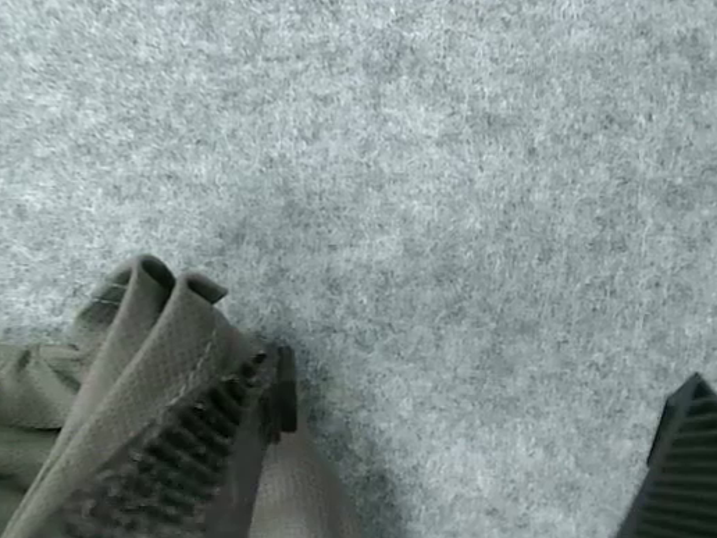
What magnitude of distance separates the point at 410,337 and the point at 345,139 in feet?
0.175

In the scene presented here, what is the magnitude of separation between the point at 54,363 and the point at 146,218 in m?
0.041

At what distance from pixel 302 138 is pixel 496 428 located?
0.089 m

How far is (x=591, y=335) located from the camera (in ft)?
0.535

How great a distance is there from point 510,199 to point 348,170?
0.139 ft

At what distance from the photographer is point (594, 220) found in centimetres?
16.4

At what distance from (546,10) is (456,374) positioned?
96mm

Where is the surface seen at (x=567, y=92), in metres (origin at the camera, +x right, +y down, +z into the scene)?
(0.054, -0.045, 0.165)

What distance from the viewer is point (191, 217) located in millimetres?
160

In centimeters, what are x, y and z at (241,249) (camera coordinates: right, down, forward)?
(-3.0, -0.5, 16.1)

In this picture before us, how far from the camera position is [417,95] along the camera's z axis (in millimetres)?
164

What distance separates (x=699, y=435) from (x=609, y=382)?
6.1cm

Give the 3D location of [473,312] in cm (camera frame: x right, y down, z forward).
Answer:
(2.9, 1.1, 16.2)

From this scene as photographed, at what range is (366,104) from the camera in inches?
6.42

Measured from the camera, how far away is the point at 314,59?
163 millimetres

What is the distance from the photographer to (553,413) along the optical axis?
0.162m

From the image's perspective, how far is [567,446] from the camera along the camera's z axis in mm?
162

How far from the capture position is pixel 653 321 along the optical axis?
164 mm
